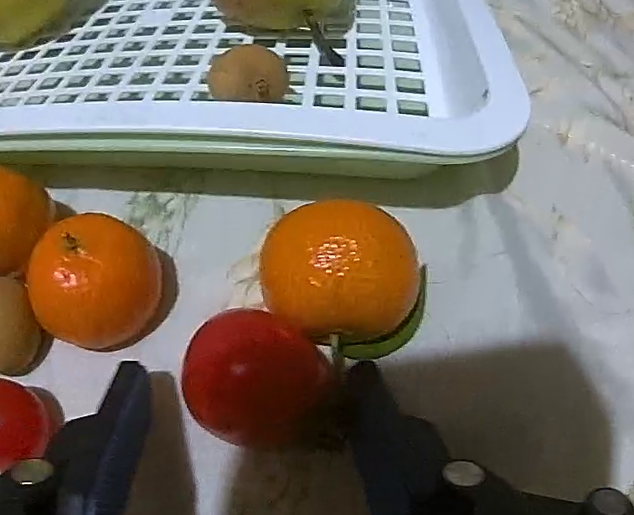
From the lens, pixel column 82, row 151 is about 6.2 inches away.
From the lens, pixel column 12, row 305 is about 4.7 inches away.
From the lens, pixel column 48, row 469 is about 2.8 inches away.
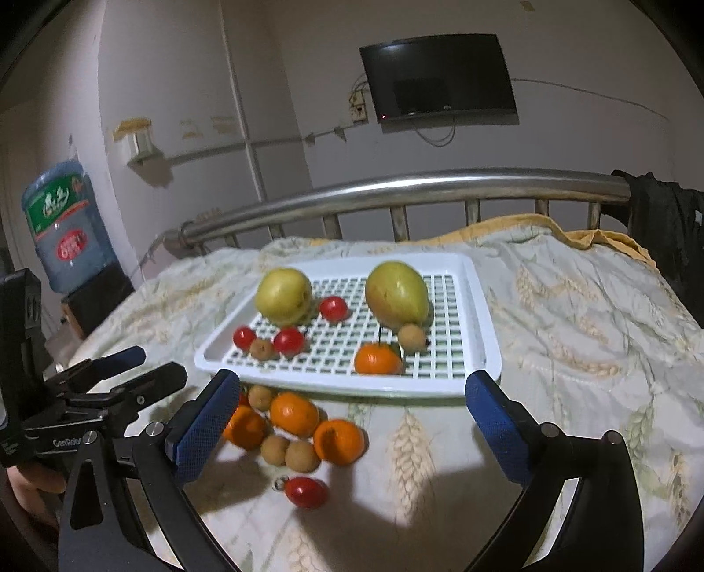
From the lens, pixel column 165, row 224 is about 26.9 inches away.
From the lens, pixel column 284, row 263 is about 19.7 inches away.
From the lens, pixel column 430, row 368 is about 9.1 inches away.
